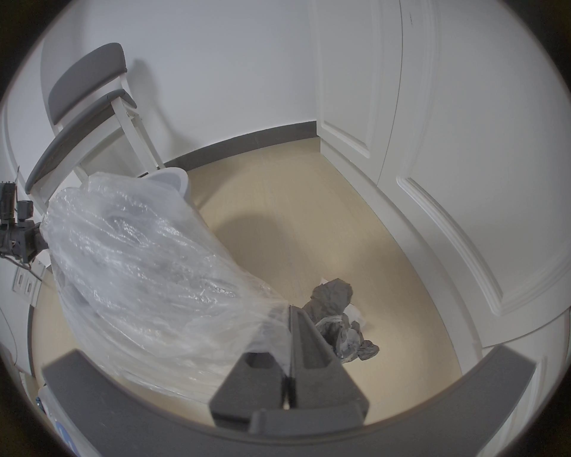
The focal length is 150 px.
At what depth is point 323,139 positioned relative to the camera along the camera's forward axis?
56.9 centimetres

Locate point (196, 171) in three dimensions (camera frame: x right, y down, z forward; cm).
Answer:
(-47.2, -30.4, 71.5)

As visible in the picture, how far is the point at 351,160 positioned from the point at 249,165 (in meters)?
0.441

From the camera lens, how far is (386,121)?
231 millimetres

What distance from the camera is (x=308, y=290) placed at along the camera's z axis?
29.2 cm

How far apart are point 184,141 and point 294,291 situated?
0.844 m

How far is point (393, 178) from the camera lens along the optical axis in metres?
0.272

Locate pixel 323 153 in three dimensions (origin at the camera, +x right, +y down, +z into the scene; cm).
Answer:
(17.0, -33.1, 62.7)

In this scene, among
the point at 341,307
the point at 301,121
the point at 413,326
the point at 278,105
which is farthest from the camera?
the point at 301,121

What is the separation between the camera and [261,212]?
1.473 ft

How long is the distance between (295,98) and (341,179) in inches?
19.44

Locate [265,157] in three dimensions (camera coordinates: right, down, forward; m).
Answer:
(-0.092, -0.336, 0.685)

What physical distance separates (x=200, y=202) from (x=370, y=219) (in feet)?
1.875

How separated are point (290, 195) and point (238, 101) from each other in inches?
21.31

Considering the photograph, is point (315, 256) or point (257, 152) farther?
point (257, 152)

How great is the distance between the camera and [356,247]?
0.337 metres

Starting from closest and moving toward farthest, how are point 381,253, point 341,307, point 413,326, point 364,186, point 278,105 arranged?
point 341,307, point 413,326, point 381,253, point 364,186, point 278,105

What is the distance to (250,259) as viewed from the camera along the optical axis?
352mm

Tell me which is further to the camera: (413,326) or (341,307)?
(413,326)

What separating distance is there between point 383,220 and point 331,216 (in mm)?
140

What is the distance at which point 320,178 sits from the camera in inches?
20.65

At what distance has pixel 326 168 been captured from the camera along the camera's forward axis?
1.843 feet

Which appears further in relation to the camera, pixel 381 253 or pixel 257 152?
pixel 257 152
